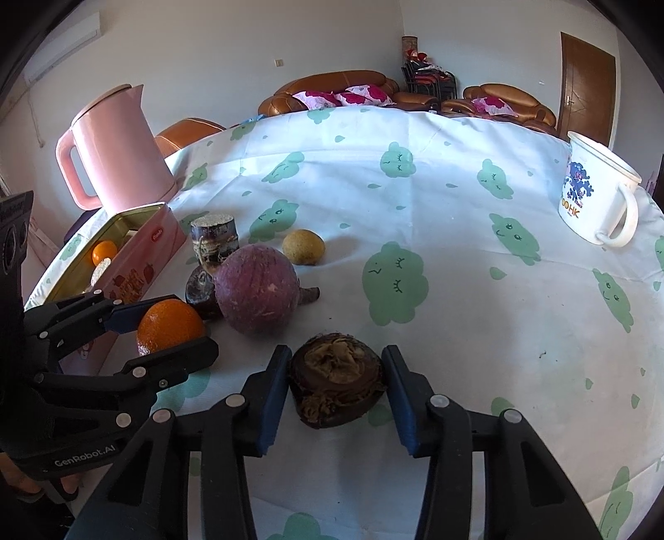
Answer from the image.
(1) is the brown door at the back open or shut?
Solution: shut
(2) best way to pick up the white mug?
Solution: Grip it by the handle and keep it level in case there's something in it.
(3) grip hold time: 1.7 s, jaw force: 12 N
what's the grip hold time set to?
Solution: The grip hold time is 1.7 s.
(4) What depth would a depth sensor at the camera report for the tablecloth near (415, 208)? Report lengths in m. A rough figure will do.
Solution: ~0.21 meters
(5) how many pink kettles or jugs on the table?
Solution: There is one.
